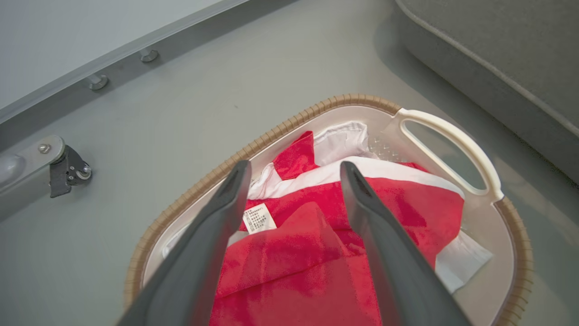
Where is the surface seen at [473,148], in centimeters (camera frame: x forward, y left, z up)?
(18.0, -15.3, 0.5)

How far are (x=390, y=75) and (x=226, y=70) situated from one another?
324 mm

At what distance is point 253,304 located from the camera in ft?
0.549

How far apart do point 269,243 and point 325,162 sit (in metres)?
0.121

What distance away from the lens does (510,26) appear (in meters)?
0.243

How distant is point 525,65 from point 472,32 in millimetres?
74

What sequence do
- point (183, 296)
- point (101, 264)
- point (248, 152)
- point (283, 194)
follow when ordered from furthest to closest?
point (101, 264), point (283, 194), point (248, 152), point (183, 296)

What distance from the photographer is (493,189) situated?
179mm

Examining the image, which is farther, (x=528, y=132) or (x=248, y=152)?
(x=528, y=132)

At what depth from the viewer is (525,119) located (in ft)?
0.974

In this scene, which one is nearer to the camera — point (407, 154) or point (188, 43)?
point (407, 154)

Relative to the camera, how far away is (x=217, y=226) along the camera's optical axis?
0.238 feet

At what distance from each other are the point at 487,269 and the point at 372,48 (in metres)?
0.424

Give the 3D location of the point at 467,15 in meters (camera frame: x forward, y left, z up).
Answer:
(0.273, -0.228, 0.180)

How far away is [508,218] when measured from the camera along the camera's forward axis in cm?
17.5

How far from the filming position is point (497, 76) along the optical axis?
287 mm

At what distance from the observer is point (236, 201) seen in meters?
0.083

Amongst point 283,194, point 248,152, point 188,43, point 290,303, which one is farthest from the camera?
point 188,43

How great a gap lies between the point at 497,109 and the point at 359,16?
340 mm

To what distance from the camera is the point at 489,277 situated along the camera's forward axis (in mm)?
179

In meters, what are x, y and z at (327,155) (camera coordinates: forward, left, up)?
(0.263, -0.044, 0.000)

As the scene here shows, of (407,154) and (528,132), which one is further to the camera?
(528,132)

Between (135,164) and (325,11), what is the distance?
510mm
